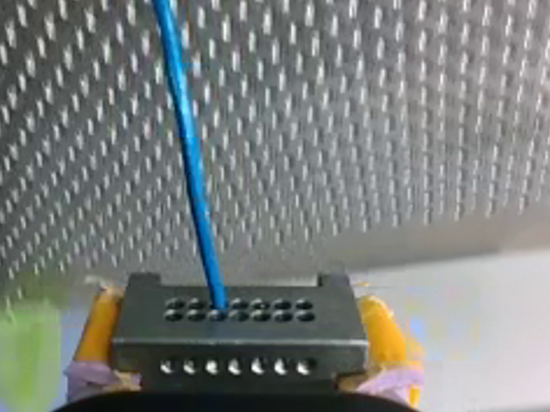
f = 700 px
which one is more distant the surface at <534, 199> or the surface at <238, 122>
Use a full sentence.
Of the surface at <534, 199> and the surface at <238, 122>, the one sitting further away is the surface at <534, 199>.
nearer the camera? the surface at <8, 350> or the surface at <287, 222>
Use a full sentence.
Of the surface at <287, 222> and the surface at <8, 350>, the one nearer the lens is the surface at <287, 222>.
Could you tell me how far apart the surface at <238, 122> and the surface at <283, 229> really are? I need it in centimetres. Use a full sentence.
The distance separating the surface at <238, 122> and the surface at <283, 229> is roughly 11.2 cm.
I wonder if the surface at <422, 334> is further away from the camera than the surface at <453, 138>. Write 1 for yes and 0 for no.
1
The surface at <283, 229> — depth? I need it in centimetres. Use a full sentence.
Measured from the camera, the surface at <283, 229> is 47.8 cm away.
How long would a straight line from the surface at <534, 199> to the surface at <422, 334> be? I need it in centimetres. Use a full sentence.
The vector from the surface at <534, 199> to the surface at <422, 334> has a length of 50.9 cm.
